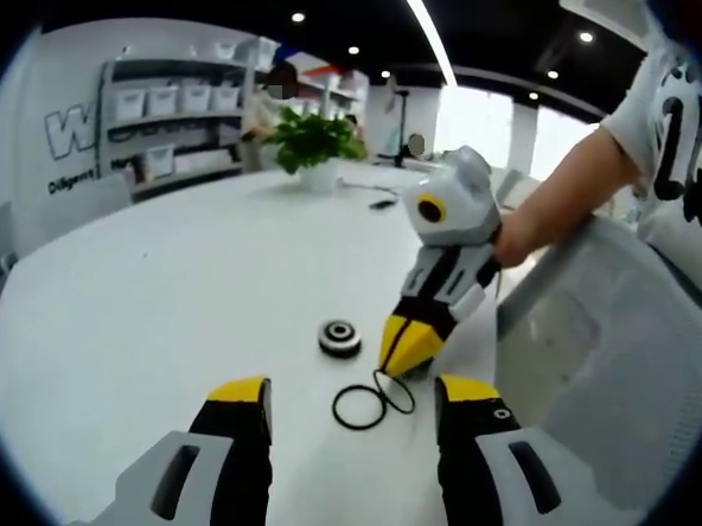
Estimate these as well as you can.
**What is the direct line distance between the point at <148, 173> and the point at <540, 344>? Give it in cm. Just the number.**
256.6

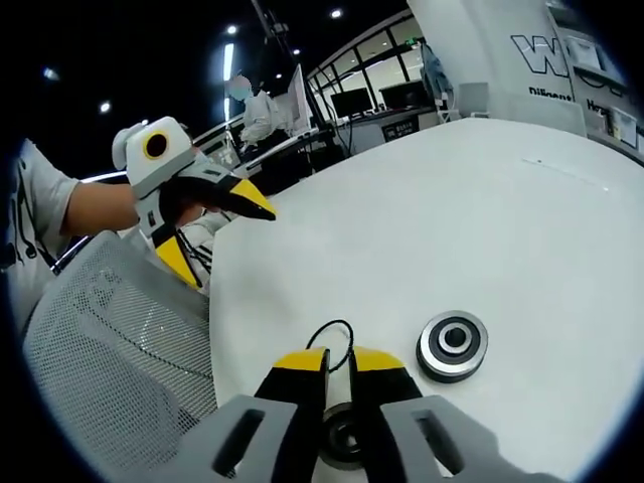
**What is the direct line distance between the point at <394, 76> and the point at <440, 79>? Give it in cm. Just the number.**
170.6

